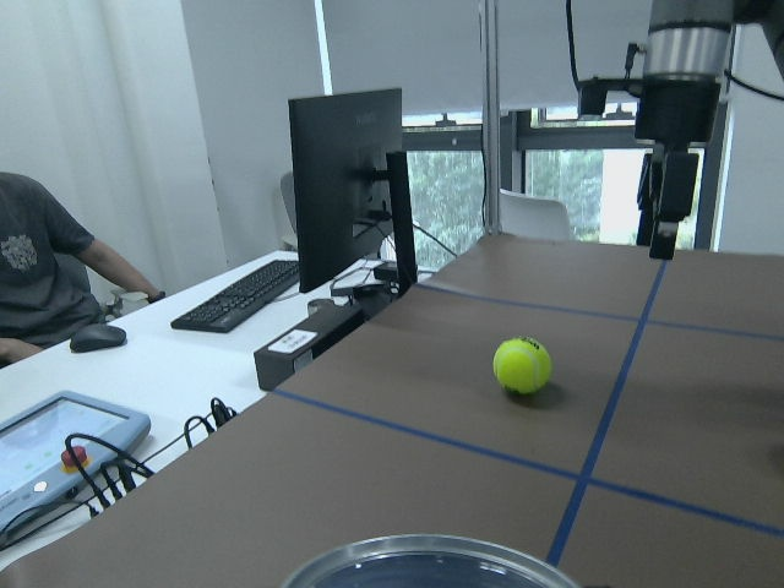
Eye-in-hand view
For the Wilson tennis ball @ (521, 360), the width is 7.2 centimetres.
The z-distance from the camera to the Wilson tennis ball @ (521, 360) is 71.1 centimetres.
